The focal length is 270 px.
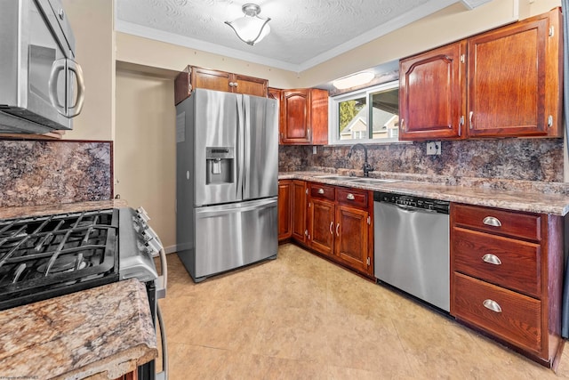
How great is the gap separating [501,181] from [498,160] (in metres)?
0.18

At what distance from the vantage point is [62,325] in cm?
46

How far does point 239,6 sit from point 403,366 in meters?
2.94

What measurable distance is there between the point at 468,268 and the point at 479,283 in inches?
4.0

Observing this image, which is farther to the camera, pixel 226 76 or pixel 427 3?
pixel 226 76

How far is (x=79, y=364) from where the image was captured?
1.22 feet

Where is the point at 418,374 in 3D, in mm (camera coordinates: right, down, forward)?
(728, 1001, 1472)

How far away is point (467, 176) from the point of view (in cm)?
236

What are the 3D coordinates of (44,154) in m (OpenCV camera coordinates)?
(-1.35, -0.20, 1.52)

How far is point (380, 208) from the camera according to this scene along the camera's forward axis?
236cm

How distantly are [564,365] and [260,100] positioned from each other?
293 centimetres

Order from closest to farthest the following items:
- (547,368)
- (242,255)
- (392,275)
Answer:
(547,368), (392,275), (242,255)

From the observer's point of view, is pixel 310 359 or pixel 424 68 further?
pixel 424 68

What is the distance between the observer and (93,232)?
3.18 ft

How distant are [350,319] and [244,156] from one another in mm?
1724

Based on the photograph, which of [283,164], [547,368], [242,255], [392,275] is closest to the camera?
[547,368]

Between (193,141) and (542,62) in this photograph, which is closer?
(542,62)

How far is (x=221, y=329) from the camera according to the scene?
185 cm

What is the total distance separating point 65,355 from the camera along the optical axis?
1.26 feet

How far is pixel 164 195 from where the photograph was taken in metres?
3.29

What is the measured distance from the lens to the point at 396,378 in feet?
4.75

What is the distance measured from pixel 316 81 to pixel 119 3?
7.48 ft

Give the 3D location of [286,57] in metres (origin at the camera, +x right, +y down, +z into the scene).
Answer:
(0.03, -1.78, 3.63)
